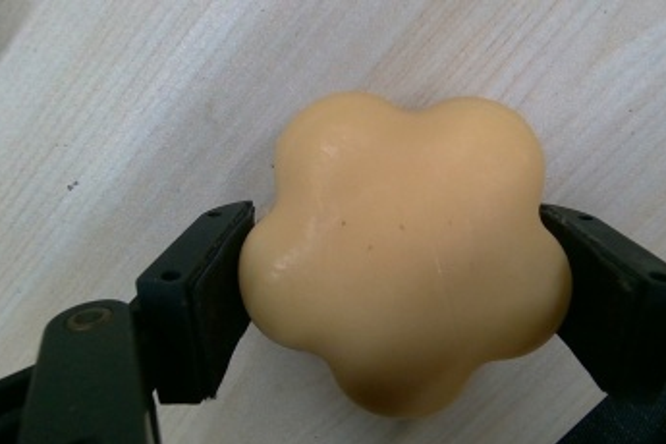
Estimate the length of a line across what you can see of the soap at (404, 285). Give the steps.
Actual size ≈ 5.4 cm
Edge pixels: (400, 416), (411, 113)
Apparent size = √((411 - 400)² + (416 - 113)²) = 303 px
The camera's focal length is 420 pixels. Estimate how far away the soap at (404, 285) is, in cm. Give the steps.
Depth = focal length × actual size / apparent size = 420 × 5.4 / 303 = 7.5 cm
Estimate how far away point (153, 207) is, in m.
0.108
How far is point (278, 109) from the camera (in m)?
0.104
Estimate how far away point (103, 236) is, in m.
0.110
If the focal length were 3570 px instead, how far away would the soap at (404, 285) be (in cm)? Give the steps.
Depth = focal length × actual size / apparent size = 3570 × 5.4 / 303 = 63.6 cm
